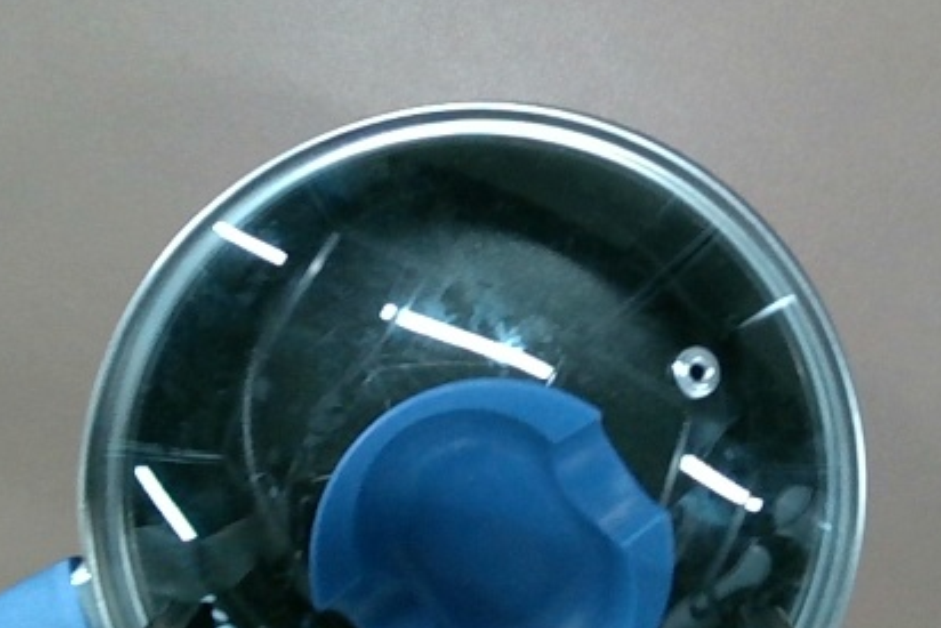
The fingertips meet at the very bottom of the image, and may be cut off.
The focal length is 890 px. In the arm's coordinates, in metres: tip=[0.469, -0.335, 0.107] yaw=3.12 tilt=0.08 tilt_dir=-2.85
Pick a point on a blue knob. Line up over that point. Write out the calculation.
Blue knob: pixel (494, 551)
Going straight down, the gripper lands at: (479, 623)
Offset right in the image ≈ 0.004 m
Offset up in the image ≈ 0.017 m
Image right, in the arm's axes = (cos(yaw), sin(yaw)) = (cos(3.12), sin(3.12)) = (-1.000, 0.022)
Image up, in the arm's axes = (-sin(yaw), cos(yaw)) = (-0.022, -1.000)
Move = offset right × image right + offset up × image up = 0.004 × (-1.000, 0.022) + 0.017 × (-0.022, -1.000) = (-0.004, -0.017) m
Goal = tip + move = (0.469, -0.335) + (-0.004, -0.017) = (0.465, -0.352) m
Length of the move = √((-0.004)² + (-0.017)²) = 0.017 m
Lined up already (within 0.02 m)? 0.017 < 0.02, so yes
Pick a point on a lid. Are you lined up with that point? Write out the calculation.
Lid: pixel (478, 405)
Going straight down, the gripper lands at: (479, 623)
Offset right in the image ≈ 0.001 m
Offset up in the image ≈ 0.044 m
Image right, in the arm's axes = (cos(yaw), sin(yaw)) = (cos(3.12), sin(3.12)) = (-1.000, 0.022)
Image up, in the arm's axes = (-sin(yaw), cos(yaw)) = (-0.022, -1.000)
Move = offset right × image right + offset up × image up = 0.001 × (-1.000, 0.022) + 0.044 × (-0.022, -1.000) = (-0.002, -0.044) m
Goal = tip + move = (0.469, -0.335) + (-0.002, -0.044) = (0.467, -0.379) m
Length of the move = √((-0.002)² + (-0.044)²) = 0.044 m
Lined up (within 0.02 m)? 0.044 ≥ 0.02, so no
